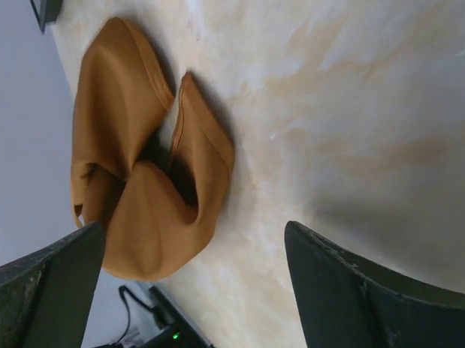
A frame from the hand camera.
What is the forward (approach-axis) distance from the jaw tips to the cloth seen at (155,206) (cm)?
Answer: 5.2 centimetres.
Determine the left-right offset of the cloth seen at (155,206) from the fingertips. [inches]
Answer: Left: 1.1 inches.
